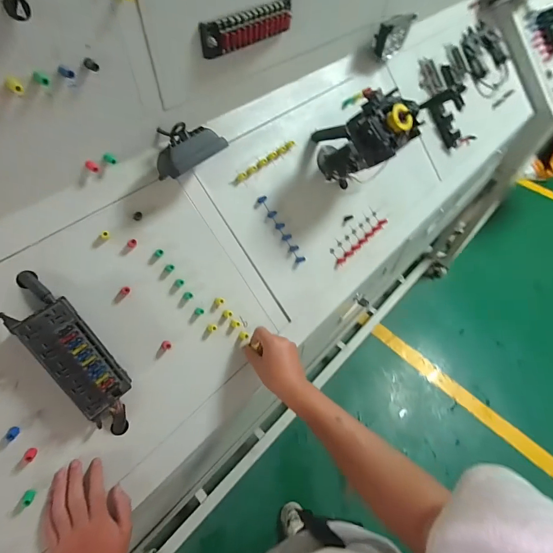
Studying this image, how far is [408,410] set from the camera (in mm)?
1512

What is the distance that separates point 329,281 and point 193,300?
30.3 centimetres

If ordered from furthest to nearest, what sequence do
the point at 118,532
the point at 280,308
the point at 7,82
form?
the point at 280,308
the point at 118,532
the point at 7,82

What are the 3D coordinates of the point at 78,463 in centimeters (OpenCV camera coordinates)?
(-28.5, 26.8, 45.1)

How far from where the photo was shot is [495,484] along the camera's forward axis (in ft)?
0.971

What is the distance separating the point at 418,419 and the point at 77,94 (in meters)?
1.672

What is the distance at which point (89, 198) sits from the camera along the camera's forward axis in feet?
1.591

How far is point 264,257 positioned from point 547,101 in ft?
4.151

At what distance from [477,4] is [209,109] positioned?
1085 mm

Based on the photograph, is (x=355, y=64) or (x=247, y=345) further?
(x=355, y=64)

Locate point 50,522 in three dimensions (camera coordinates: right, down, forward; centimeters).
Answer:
(-30.4, 33.0, 42.2)

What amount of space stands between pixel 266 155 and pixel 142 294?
1.195ft

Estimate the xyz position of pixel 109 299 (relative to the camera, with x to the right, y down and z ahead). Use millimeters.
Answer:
(-264, 37, 491)

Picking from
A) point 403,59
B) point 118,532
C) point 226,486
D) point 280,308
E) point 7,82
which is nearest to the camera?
point 7,82

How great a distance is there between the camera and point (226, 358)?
22.56 inches

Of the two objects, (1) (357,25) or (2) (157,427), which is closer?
(2) (157,427)

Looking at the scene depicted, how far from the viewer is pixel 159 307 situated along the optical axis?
524mm

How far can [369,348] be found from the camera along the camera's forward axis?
1.609m

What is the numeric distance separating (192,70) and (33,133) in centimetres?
25.6

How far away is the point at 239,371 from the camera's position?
0.571 meters

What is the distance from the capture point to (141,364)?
0.505 meters

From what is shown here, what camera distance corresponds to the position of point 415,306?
191.8cm
